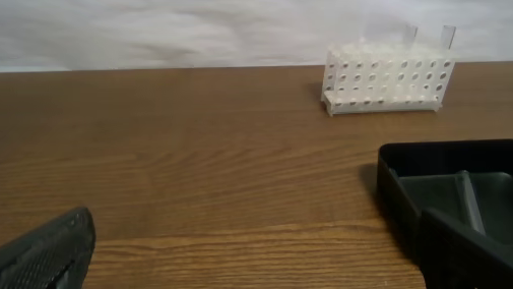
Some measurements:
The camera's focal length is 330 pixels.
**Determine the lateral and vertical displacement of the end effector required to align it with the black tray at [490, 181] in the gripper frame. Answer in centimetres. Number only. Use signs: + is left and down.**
(-25.4, 16.6)

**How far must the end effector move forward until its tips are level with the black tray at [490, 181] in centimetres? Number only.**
23.8

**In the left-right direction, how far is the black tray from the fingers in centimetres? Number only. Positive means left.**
-25.4

